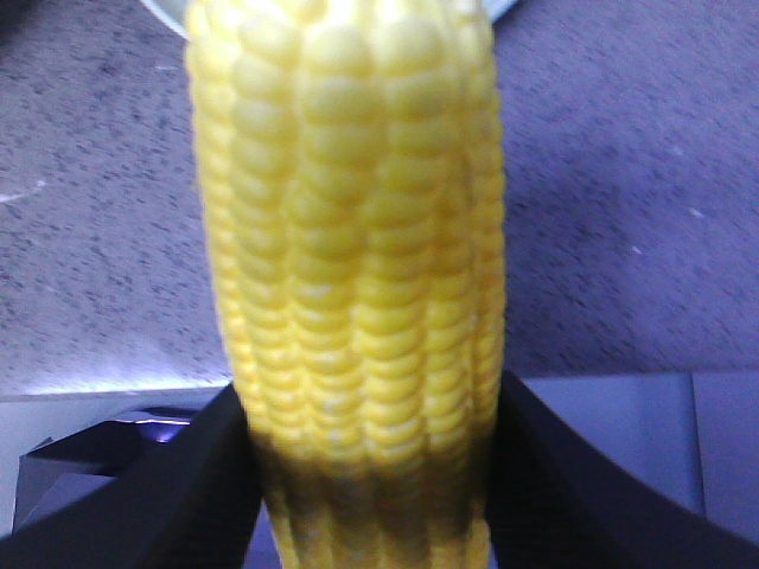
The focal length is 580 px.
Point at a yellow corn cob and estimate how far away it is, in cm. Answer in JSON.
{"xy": [346, 121], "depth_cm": 6.6}
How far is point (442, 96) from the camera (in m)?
0.068
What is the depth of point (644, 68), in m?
0.255
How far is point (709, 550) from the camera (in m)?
0.062
